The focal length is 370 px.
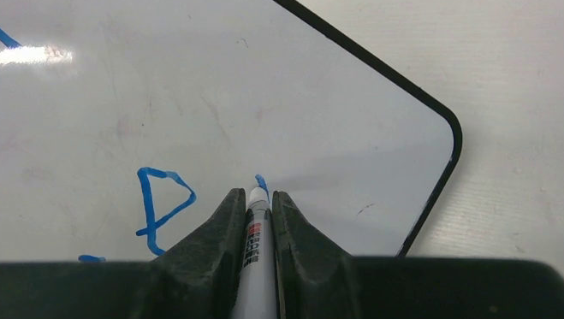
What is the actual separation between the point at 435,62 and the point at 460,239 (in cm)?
12.0

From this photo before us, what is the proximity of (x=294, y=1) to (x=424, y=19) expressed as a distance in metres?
0.15

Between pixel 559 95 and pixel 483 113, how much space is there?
40 millimetres

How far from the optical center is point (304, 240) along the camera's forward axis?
92mm

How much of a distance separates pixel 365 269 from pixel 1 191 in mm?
166

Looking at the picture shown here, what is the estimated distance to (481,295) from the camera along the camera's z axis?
32 mm

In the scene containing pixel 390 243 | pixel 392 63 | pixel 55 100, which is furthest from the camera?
pixel 392 63

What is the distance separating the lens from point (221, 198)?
17.6cm

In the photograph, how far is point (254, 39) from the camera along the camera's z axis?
16.2 centimetres

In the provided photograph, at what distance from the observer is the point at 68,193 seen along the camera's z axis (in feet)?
0.50

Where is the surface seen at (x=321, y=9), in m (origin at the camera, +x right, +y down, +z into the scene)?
(0.029, -0.110, 0.272)

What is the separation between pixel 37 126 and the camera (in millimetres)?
144

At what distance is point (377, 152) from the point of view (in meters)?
0.20

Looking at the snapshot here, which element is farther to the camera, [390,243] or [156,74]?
[390,243]

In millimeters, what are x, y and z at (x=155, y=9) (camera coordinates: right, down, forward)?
(-51, -61, 147)

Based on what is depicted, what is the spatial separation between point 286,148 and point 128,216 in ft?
0.26

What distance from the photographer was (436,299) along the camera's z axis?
0.104ft

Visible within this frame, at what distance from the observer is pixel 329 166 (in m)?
0.19

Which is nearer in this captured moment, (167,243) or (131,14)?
(131,14)

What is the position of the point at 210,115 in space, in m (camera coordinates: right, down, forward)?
(-0.032, -0.020, 0.164)

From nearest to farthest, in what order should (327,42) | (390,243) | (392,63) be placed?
(327,42), (390,243), (392,63)

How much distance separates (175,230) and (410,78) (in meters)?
0.19

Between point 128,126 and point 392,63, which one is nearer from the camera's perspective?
point 128,126
